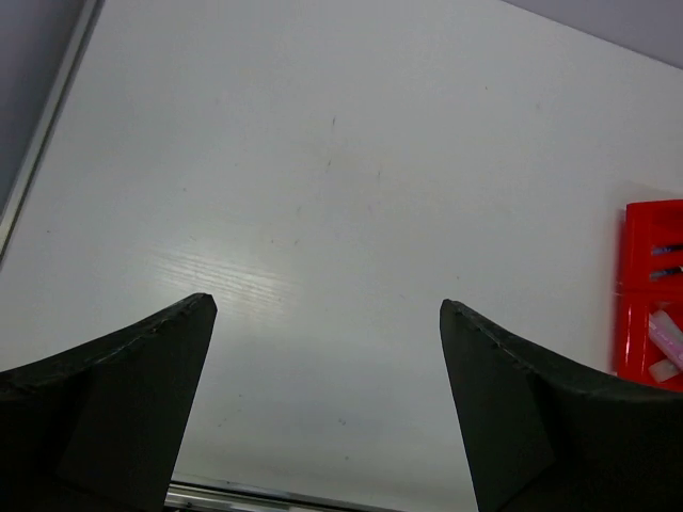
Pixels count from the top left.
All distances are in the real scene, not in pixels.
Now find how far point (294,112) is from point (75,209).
They're about 10.7 in apart.
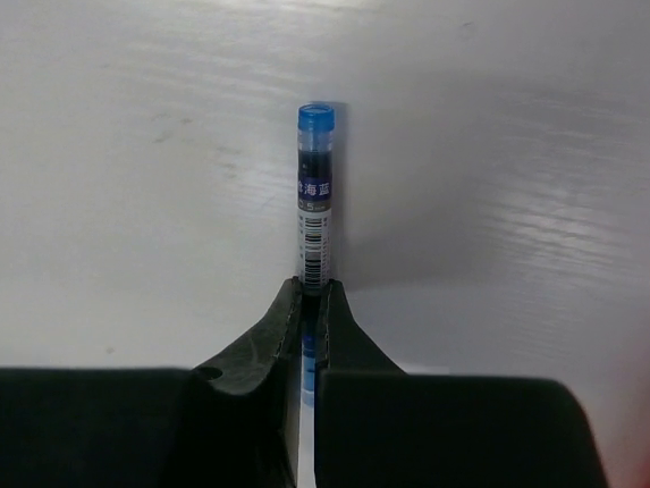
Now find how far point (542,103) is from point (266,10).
They're about 2.8 in apart.
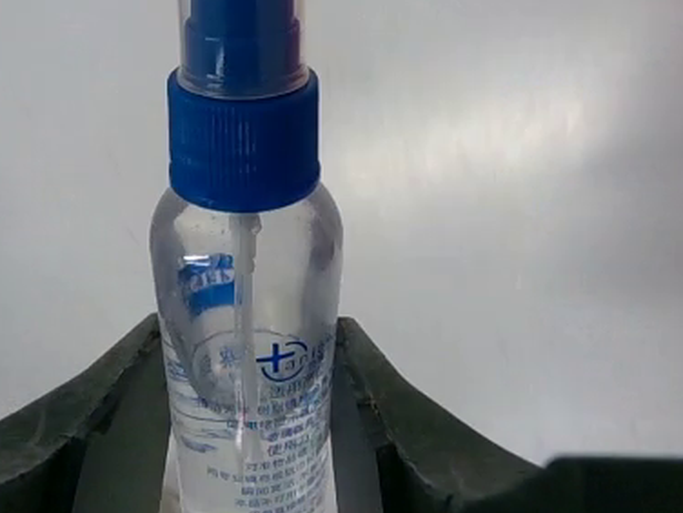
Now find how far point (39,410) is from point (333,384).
They're about 2.2 in apart.
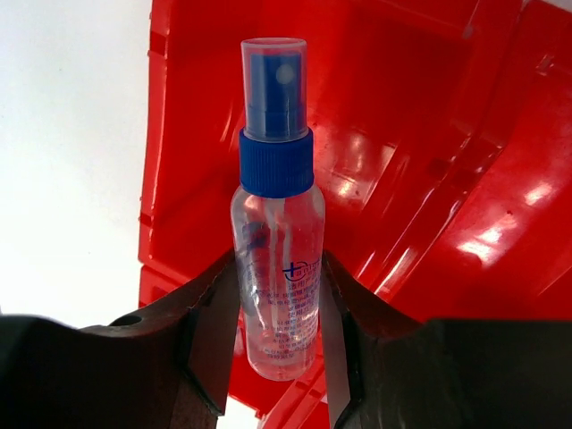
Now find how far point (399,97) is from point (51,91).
They're about 10.0 in apart.
